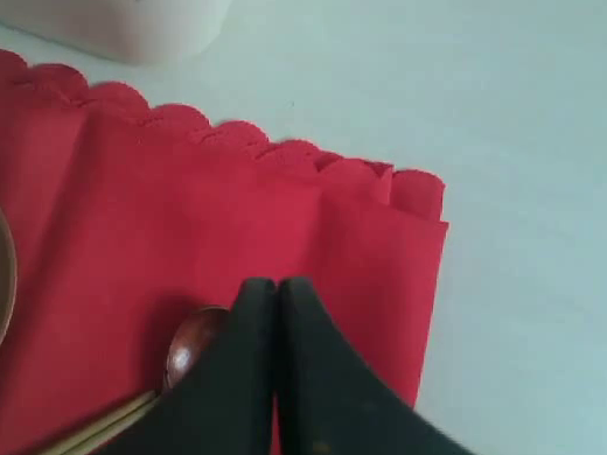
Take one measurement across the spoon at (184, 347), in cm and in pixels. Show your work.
True size ≈ 4.2 cm
Edge pixels: (164, 373), (217, 306)
Size in pixels = √((217 - 164)² + (373 - 306)²) = 85 px
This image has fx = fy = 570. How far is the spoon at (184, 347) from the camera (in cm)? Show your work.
Depth = focal length × true size / size in pixels = 570 × 4.2 / 85 = 28.2 cm
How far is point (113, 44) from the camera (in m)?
0.32
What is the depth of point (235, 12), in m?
0.36
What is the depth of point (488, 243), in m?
0.34
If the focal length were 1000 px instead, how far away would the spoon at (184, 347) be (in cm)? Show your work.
Depth = focal length × true size / size in pixels = 1000 × 4.2 / 85 = 49.4 cm
